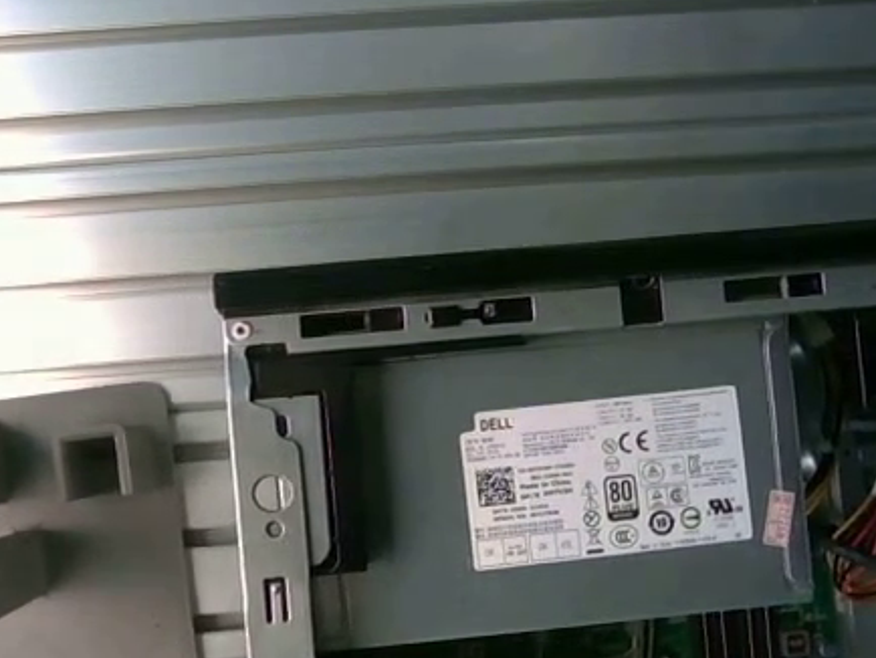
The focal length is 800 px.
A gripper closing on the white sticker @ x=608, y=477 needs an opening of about 4.3 centimeters.
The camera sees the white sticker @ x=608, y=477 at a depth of 21.8 centimeters.
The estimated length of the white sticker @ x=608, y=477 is 7.7 centimeters.
